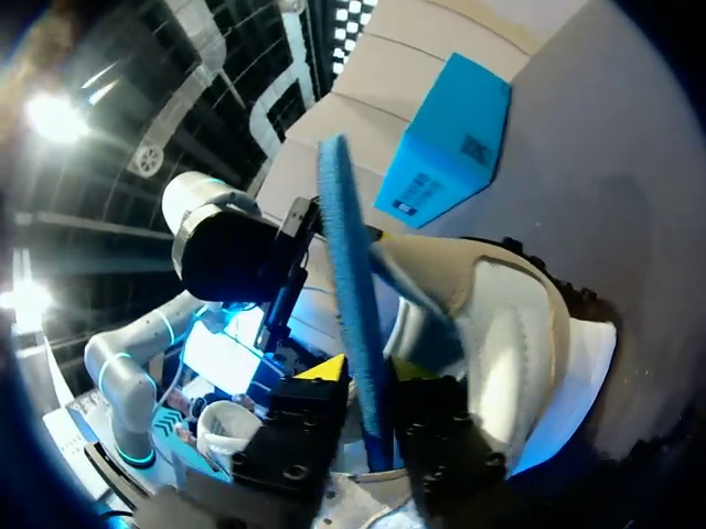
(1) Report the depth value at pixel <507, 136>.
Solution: around 0.269 meters
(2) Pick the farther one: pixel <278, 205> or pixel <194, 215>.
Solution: pixel <278, 205>
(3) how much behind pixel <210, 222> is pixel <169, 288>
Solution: around 3.867 meters
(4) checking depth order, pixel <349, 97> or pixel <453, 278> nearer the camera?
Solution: pixel <453, 278>
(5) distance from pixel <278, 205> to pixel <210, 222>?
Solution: around 1.875 meters
